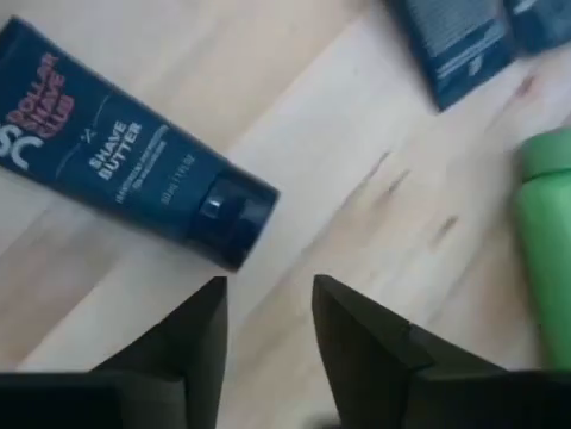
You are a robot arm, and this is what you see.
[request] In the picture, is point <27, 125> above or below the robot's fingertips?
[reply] above
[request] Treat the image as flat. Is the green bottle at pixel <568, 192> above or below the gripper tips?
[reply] above
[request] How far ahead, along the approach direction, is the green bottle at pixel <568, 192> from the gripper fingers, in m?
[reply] roughly 0.032 m
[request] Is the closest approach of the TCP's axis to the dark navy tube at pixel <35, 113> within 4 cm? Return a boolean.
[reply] false
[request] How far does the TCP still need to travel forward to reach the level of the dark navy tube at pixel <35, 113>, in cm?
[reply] roughly 1.8 cm
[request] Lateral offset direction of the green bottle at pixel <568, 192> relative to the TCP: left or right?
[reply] right
